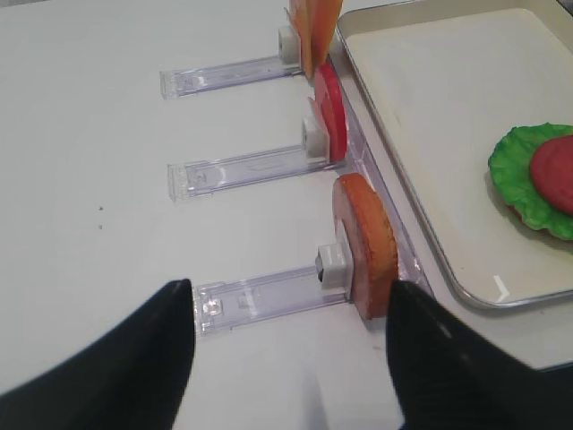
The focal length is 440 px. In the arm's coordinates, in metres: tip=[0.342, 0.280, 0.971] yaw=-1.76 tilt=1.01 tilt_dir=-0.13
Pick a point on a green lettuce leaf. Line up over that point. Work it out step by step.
Green lettuce leaf: pixel (512, 156)
Where the gripper would land: (316, 422)
Error right in the image: about 0.174 m
Error up in the image: about 0.194 m
Image right, in the arm's axes = (cos(yaw), sin(yaw)) = (cos(-1.76), sin(-1.76)) = (-0.188, -0.982)
Image up, in the arm's axes = (-sin(yaw), cos(yaw)) = (0.982, -0.188)
Move = error right * image right + error up * image up = 0.174 * (-0.188, -0.982) + 0.194 * (0.982, -0.188) = (0.158, -0.207) m
New position = tip + move = (0.342, 0.280) + (0.158, -0.207) = (0.500, 0.073) m
Distance to move = sqrt(0.158^2 + (-0.207)^2) = 0.260 m
Lined up before moving (within 0.02 m)? 0.260 >= 0.02, so no
